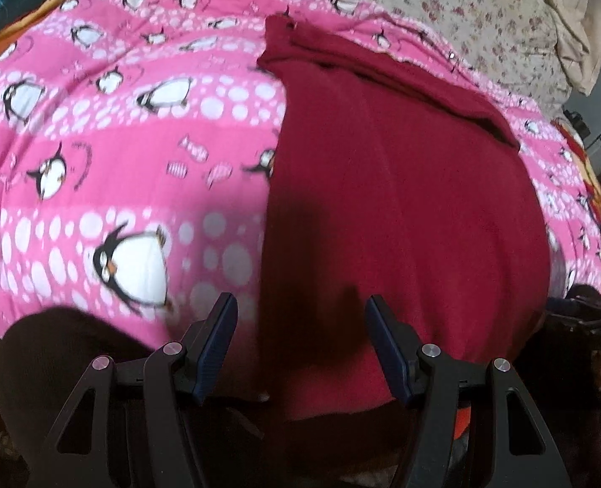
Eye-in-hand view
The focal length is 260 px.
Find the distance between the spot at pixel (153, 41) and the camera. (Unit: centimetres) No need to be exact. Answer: 24 centimetres, roughly.
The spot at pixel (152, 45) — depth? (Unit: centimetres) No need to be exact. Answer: 24 centimetres, roughly.
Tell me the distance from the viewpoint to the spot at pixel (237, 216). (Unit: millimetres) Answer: That's 150 millimetres.
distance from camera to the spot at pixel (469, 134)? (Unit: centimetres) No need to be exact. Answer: 25 centimetres, roughly.
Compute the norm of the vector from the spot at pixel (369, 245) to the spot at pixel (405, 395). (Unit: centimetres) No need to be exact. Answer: About 10 centimetres apart.
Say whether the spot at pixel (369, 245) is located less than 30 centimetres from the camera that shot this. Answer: Yes.
